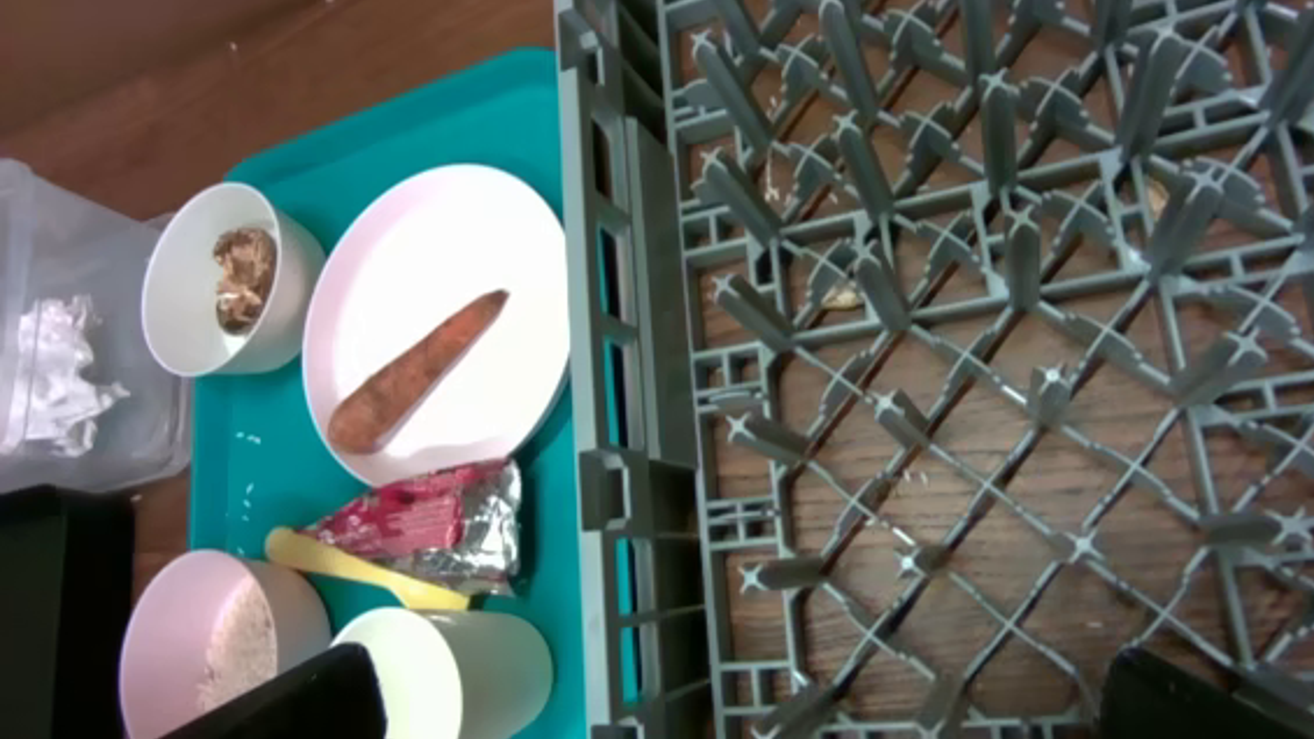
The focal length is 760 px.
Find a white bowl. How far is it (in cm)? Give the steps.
Pixel: (198, 352)
Opposite edges: (205, 372), (256, 191)
Apparent size = √((256 − 205)² + (372 − 191)²) = 188 px
True size ≈ 11.6 cm
Distance = focal length × true size / apparent size = 760 × 11.6 / 188 = 46.9 cm
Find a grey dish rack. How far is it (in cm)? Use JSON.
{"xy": [1201, 177], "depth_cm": 22.5}
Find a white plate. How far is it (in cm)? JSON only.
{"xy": [456, 235], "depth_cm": 43.0}
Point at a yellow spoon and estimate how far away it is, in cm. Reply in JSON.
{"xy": [291, 549], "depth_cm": 42.9}
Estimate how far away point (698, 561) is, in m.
0.346
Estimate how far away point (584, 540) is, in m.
0.269
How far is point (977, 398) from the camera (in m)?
0.321
